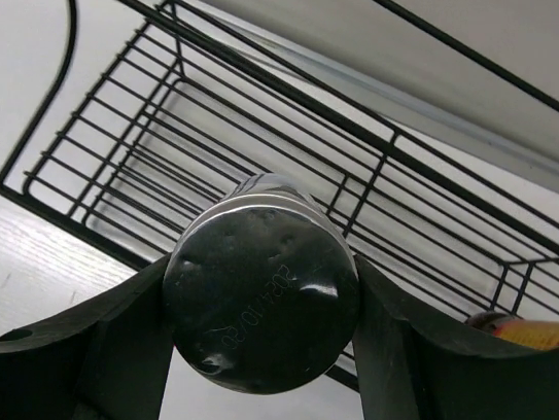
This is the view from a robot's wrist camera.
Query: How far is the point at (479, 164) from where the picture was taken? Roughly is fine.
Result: around 20 inches
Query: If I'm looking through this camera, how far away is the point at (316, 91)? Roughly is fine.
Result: around 19 inches
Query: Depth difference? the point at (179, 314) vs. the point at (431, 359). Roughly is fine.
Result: around 2 inches
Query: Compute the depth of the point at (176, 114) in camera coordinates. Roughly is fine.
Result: around 18 inches
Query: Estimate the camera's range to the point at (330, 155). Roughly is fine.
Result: around 18 inches
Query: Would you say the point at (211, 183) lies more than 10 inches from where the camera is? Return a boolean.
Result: true
